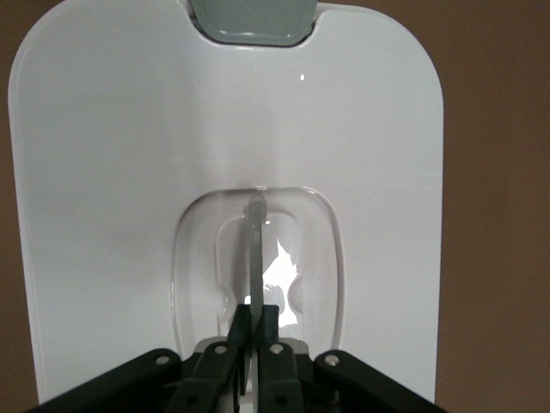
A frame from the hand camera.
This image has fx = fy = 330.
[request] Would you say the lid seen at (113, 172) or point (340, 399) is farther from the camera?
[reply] the lid seen at (113, 172)
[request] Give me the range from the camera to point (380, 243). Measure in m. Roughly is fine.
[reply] 0.20 meters
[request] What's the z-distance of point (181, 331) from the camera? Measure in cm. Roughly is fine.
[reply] 18 centimeters
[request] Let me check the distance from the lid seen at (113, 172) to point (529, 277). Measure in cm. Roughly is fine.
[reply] 49 centimeters
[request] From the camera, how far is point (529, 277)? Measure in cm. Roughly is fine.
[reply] 42 centimeters
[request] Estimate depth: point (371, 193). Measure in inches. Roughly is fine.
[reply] 8 inches
